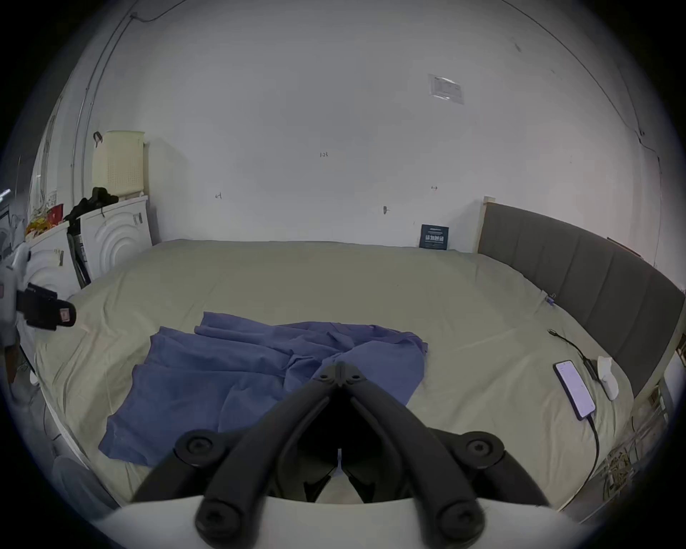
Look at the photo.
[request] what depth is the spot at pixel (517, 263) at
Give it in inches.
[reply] That's 26.5 inches.
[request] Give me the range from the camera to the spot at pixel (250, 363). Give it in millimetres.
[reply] Looks like 279 millimetres.
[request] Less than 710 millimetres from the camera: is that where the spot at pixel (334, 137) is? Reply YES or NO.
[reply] NO
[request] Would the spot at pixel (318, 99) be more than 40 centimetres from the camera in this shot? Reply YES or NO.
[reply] YES
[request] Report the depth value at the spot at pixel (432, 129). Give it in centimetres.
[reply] About 84.8 centimetres from the camera.
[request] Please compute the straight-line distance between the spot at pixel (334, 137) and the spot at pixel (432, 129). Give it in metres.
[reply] Somewhere around 0.535 metres.
